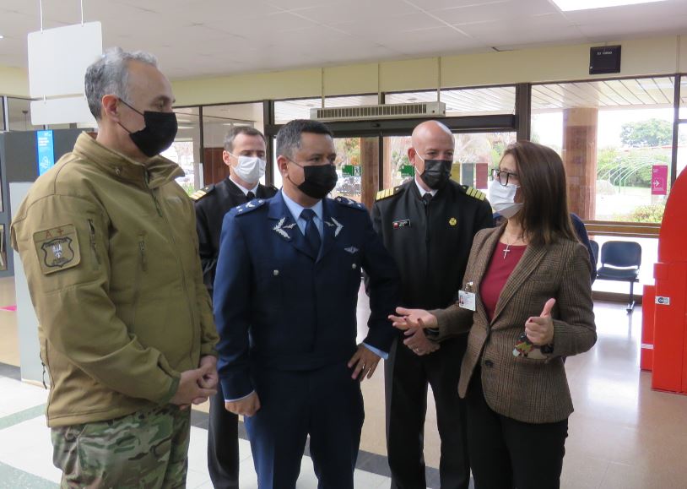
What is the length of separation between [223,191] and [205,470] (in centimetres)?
148

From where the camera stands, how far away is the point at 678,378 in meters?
4.18

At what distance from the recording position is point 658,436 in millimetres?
3467

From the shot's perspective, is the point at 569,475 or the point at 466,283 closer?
the point at 466,283

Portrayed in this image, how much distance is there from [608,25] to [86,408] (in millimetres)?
6529

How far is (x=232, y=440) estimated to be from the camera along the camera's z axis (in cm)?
270

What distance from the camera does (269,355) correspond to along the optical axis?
6.32 ft

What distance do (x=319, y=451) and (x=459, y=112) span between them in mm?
6850

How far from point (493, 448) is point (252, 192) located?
1.82m

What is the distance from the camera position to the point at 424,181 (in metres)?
2.61

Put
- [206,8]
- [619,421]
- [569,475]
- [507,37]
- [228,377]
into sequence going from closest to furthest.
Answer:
[228,377]
[569,475]
[619,421]
[206,8]
[507,37]

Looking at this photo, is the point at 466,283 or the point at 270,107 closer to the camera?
the point at 466,283

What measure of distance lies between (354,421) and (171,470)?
0.65 metres

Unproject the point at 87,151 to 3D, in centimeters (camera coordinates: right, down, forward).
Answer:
(-68, -25, 151)

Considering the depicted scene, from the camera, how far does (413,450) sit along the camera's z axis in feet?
8.37

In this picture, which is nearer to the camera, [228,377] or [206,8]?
[228,377]

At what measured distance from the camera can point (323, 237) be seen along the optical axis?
1.99 m

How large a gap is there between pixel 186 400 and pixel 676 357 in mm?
3916

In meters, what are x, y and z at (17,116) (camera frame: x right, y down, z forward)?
(-5.39, -2.12, 9.38)

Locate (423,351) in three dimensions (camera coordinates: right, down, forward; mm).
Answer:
(325, 436, 2309)

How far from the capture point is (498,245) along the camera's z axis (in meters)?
2.01

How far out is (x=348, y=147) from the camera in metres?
9.10

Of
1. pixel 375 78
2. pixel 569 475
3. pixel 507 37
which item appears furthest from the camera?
pixel 375 78
